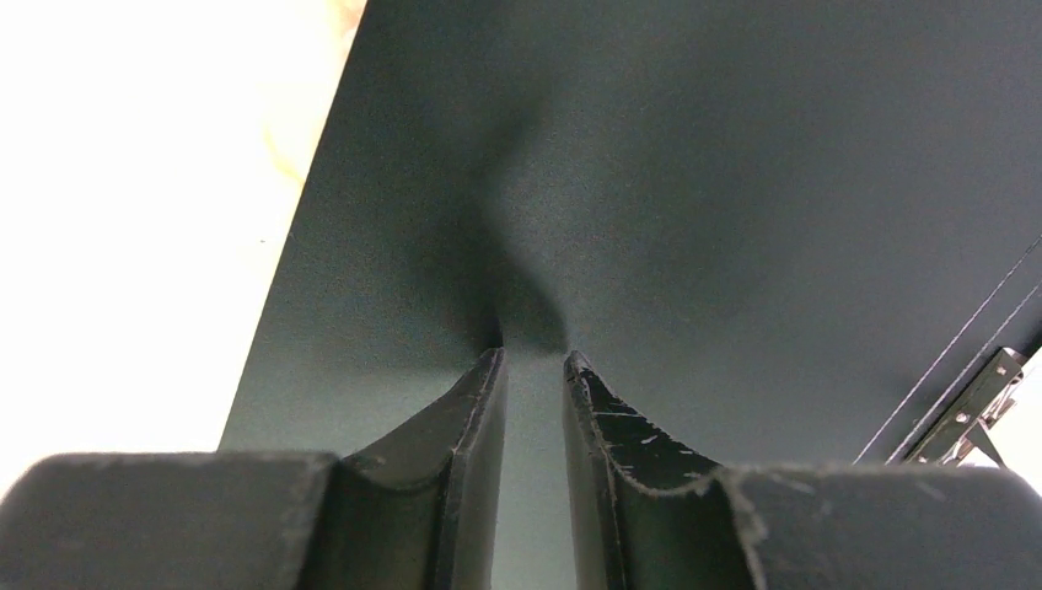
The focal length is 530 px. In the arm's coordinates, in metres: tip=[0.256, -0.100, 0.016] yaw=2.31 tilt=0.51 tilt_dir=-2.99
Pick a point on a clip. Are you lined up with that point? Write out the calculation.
Clip: at (971, 412)
Spot straight below the gripper: (528, 361)
Error right in the picture ≈ 0.187 m
Error up in the picture ≈ -0.054 m
Picture right, in the arm's axes = (cos(yaw), sin(yaw)) = (cos(2.31), sin(2.31)) = (-0.674, 0.739)
Picture up, in the arm's axes = (-sin(yaw), cos(yaw)) = (-0.739, -0.674)
Move = error right × picture right + error up × picture up = 0.187 × (-0.674, 0.739) + (-0.054) × (-0.739, -0.674) = (-0.086, 0.175) m
Goal = tip + move = (0.256, -0.100) + (-0.086, 0.175) = (0.170, 0.075) m
Length of the move = √((-0.086)² + 0.175²) = 0.195 m
Lined up (within 0.02 m)? 0.195 ≥ 0.02, so no
